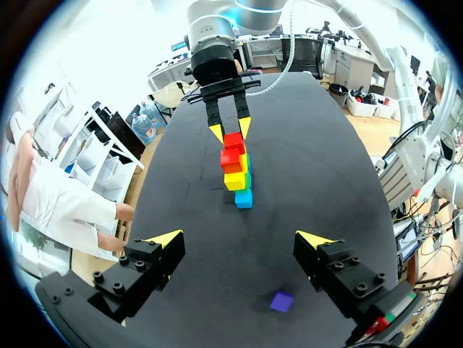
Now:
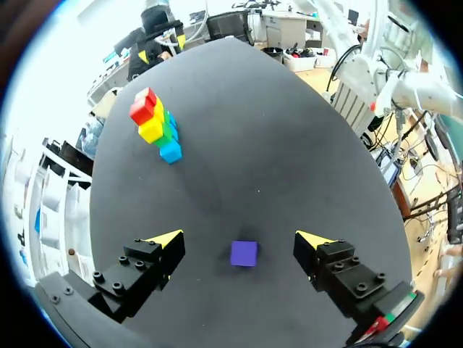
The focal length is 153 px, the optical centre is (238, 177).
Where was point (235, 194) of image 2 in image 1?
[288, 256]
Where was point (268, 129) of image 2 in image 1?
[329, 206]
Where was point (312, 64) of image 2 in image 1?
[372, 111]
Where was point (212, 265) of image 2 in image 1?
[250, 301]
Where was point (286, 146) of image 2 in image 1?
[338, 227]
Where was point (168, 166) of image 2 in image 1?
[237, 209]
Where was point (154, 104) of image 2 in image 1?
[242, 156]
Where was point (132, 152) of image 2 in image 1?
[199, 176]
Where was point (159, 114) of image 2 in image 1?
[245, 165]
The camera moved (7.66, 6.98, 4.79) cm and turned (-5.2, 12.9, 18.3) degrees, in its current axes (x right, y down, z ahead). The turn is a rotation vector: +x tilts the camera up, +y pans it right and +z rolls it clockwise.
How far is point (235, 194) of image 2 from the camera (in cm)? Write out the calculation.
Same point in image 1: (288, 256)
Lens distortion: too large to triangulate
Depth ≈ 22.6 cm
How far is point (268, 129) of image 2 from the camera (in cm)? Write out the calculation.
Same point in image 1: (329, 206)
Lens distortion: too large to triangulate
Depth ≈ 26.4 cm
